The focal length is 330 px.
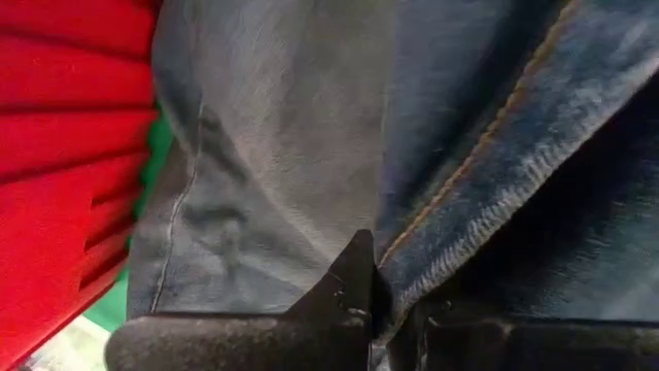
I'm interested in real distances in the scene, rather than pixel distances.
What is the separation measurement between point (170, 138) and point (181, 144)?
0.014 metres

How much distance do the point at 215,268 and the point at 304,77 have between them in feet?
0.456

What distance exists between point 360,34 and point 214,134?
0.107 meters

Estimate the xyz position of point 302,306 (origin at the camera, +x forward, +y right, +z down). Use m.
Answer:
(0.061, -0.006, 0.021)

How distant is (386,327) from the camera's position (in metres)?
0.076

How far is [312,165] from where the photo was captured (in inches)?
6.88

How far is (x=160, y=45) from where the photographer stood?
19.1cm

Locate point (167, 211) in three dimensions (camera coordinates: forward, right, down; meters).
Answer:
(0.220, -0.109, 0.015)

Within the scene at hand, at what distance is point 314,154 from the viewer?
0.565 ft

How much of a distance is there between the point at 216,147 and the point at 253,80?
0.055m

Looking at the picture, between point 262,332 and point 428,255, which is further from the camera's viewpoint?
point 428,255

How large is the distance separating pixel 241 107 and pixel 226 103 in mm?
10

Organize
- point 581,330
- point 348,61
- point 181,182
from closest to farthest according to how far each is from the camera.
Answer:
point 581,330
point 348,61
point 181,182

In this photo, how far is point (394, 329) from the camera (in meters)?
0.074

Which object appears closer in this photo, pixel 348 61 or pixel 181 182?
pixel 348 61

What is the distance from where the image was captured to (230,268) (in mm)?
220

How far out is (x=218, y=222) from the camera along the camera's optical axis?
0.217 meters

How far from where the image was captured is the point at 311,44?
0.155 metres

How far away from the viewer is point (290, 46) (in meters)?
0.158

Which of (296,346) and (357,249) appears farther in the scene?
(357,249)

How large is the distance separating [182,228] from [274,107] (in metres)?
0.107

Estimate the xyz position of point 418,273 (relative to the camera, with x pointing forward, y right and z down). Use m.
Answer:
(0.072, 0.019, 0.018)

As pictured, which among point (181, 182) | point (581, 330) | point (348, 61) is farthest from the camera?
point (181, 182)
